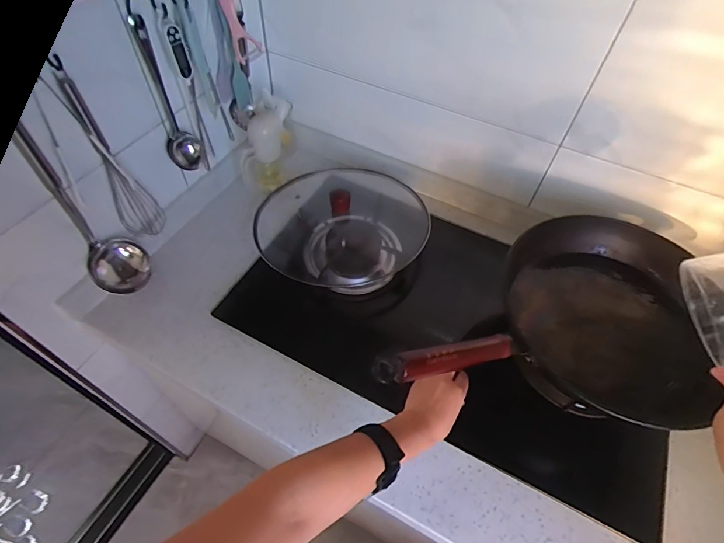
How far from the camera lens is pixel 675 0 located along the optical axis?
1.641ft

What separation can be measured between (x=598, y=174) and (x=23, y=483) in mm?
2439

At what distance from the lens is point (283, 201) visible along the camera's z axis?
0.790 meters

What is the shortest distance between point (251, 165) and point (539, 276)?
1.831 ft

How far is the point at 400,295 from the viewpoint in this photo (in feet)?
2.571

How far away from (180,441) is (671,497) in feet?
3.622

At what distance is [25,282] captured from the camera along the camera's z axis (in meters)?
0.572

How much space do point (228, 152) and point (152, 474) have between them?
3.070ft

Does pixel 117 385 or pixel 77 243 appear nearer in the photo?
pixel 77 243

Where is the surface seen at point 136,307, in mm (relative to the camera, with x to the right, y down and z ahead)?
(-372, 59, 679)

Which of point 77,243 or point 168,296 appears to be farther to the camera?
point 168,296

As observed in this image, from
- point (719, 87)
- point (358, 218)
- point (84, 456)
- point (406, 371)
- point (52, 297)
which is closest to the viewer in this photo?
point (406, 371)

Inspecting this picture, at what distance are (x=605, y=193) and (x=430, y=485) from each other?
0.565 metres

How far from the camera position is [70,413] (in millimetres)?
1306

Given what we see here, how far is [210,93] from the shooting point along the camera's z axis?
0.714 meters

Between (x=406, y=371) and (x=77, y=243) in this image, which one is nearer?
(x=406, y=371)

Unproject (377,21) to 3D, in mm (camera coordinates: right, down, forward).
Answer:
(25, -410, 673)

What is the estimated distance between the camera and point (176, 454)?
46.21 inches

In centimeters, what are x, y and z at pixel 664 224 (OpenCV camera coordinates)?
(51.7, -8.0, 70.2)

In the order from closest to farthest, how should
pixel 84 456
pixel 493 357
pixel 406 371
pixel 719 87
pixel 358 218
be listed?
pixel 406 371 → pixel 493 357 → pixel 719 87 → pixel 358 218 → pixel 84 456

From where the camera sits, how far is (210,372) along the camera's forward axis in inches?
24.99

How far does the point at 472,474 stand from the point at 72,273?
0.647m

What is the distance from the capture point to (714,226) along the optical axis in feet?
2.172
